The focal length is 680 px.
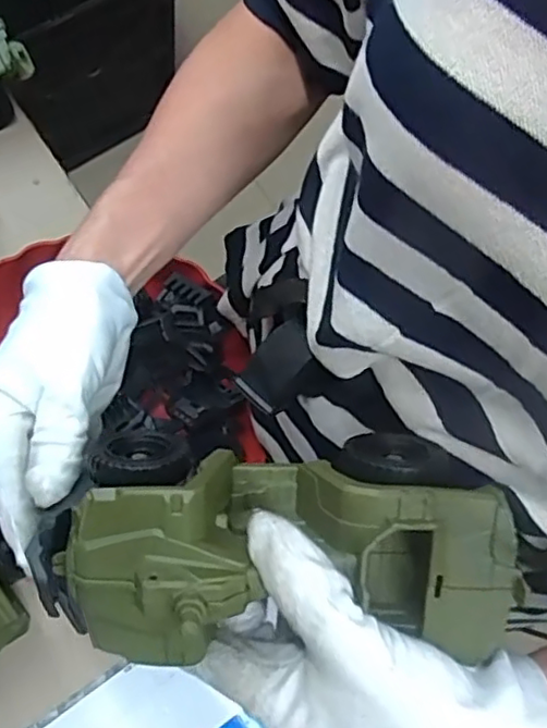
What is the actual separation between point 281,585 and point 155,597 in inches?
1.89

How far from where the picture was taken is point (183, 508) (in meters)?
0.259

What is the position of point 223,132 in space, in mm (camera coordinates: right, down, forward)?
(-30, -127, 370)

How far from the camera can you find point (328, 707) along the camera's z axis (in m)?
0.263

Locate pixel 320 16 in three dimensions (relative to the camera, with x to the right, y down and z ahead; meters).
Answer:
(0.021, -0.175, 0.345)

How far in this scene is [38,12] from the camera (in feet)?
3.251

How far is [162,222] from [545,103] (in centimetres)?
21.3

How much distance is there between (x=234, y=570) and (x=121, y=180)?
20.7cm

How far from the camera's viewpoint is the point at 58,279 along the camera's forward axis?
32.7 centimetres

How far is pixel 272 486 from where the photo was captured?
30.7 cm

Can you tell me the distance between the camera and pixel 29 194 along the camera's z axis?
567 mm

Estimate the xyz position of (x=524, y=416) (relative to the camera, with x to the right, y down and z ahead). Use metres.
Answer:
(0.095, 0.020, 0.277)

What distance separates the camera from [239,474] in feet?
0.999

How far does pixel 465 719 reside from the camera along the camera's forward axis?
25.7 centimetres

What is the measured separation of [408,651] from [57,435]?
6.76 inches

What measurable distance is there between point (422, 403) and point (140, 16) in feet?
3.398

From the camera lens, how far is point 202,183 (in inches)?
14.59

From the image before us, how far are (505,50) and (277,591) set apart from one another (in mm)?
195
